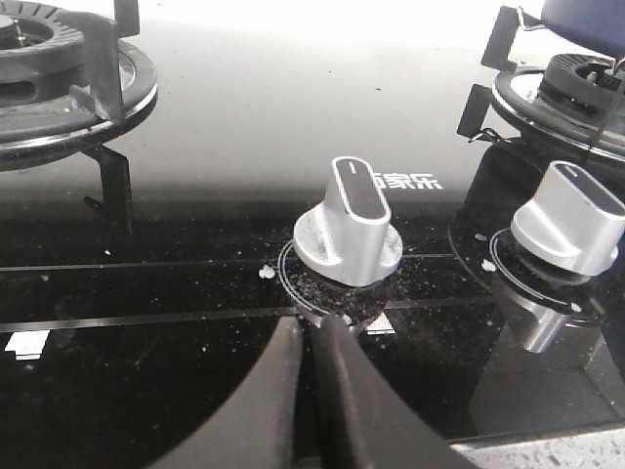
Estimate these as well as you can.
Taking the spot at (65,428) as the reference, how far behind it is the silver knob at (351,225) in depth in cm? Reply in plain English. The silver knob at (351,225) is more remote from the camera than the spot at (65,428) by 3.4 cm.
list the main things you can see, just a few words stove top, two knobs, two burners, part of a dark blue pot or pan, blurry gripper
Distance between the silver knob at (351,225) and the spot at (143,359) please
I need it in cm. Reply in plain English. The vector from the silver knob at (351,225) to the spot at (143,359) has a length of 7.9 cm.
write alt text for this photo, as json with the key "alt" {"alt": "close-up of a glossy black gas stove with two silver control knobs and parts of two burners"}
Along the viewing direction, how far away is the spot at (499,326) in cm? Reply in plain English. The spot at (499,326) is at a depth of 18.2 cm.
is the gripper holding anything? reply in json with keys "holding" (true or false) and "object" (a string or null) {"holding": false, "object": null}
